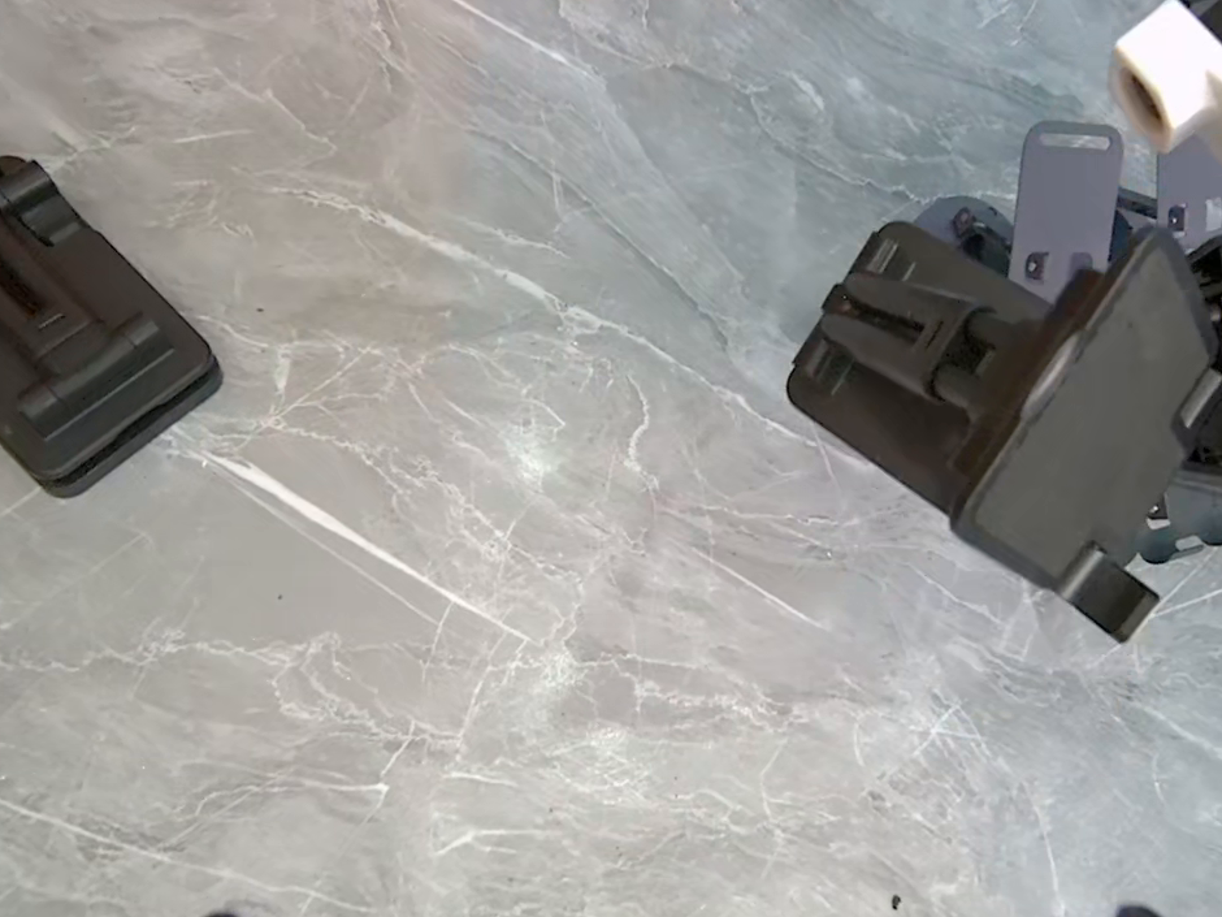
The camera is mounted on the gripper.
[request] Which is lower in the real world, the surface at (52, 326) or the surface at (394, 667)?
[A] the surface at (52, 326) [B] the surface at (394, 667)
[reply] B
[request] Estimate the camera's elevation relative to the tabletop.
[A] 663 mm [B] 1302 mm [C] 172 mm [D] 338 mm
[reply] D
